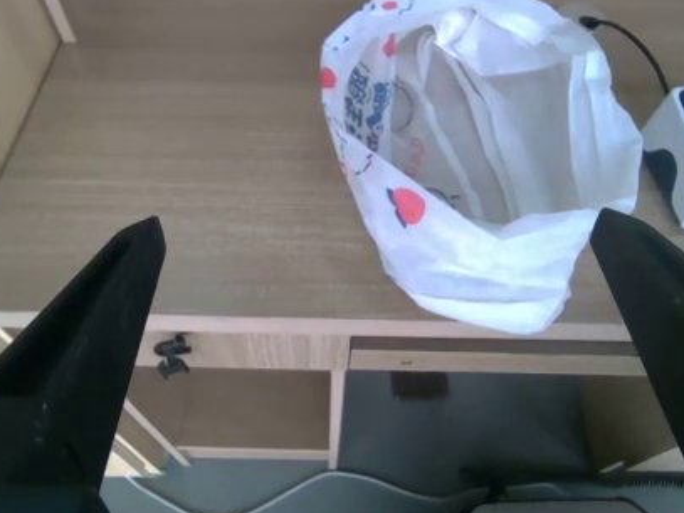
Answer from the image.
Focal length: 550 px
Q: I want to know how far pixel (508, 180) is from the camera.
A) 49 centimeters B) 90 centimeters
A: A
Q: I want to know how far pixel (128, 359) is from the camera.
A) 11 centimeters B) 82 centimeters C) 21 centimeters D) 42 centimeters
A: A
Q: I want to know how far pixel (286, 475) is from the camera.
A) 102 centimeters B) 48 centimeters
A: A
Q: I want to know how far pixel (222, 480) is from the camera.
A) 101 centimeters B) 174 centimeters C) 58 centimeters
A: A
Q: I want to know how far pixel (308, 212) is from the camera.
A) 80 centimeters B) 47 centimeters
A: B
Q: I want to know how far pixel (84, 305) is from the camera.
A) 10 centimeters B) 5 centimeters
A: A
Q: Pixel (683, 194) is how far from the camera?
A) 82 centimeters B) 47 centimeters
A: B
